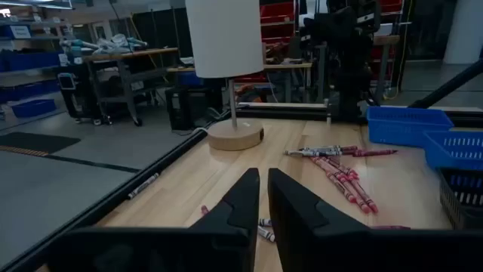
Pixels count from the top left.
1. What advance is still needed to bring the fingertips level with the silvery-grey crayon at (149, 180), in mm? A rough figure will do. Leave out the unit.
307
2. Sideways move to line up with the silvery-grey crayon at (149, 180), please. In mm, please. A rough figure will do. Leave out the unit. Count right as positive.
-187
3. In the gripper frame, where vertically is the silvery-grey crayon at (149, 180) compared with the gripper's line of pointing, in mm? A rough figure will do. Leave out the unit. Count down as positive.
177
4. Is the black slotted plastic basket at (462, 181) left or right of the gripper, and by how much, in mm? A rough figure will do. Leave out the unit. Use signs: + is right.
290
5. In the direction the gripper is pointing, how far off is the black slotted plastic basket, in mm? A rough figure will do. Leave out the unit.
196
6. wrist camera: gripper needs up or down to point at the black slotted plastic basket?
down
